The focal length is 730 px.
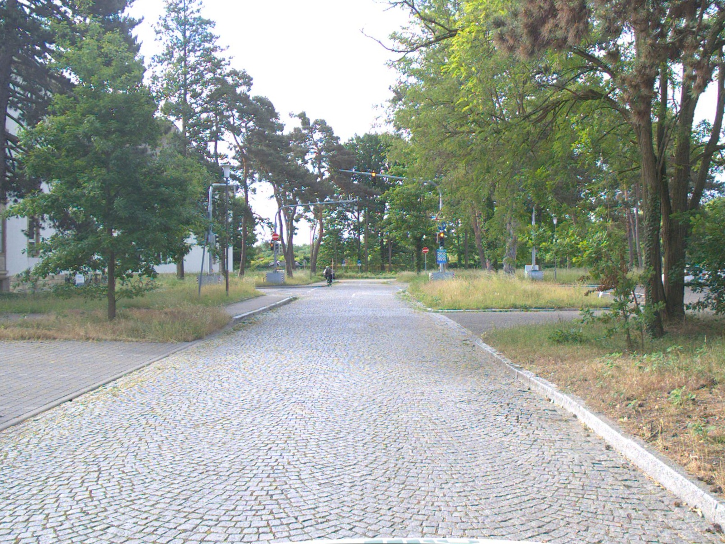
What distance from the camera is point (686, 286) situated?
14.0m

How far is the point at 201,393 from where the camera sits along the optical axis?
925 cm

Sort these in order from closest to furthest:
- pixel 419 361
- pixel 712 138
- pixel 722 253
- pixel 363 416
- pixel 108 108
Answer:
pixel 363 416
pixel 419 361
pixel 722 253
pixel 712 138
pixel 108 108

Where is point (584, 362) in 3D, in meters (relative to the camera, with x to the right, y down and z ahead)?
(3.08, 1.19, 10.07)

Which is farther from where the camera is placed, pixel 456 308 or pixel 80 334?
pixel 456 308

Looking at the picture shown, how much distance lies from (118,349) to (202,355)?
2.27m

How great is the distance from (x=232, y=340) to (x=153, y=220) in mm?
3961

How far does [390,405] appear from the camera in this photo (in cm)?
822

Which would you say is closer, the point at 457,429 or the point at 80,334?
the point at 457,429

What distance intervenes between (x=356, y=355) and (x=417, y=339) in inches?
125

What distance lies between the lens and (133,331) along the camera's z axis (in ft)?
55.5

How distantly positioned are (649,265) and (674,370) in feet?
17.4

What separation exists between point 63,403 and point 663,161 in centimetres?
1157

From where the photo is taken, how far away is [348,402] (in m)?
8.32

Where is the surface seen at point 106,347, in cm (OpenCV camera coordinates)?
(-523, 147, 1512)

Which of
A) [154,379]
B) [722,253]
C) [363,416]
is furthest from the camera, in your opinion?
[722,253]

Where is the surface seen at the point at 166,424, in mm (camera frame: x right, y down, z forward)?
(-1968, 1457, 7418)

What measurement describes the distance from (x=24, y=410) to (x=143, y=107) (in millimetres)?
11448

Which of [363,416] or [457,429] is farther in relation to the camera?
[363,416]

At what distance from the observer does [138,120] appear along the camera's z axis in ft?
60.4

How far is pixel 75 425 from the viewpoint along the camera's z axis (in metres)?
7.57

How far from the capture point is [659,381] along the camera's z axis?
25.2ft

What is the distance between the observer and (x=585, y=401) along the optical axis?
775 cm
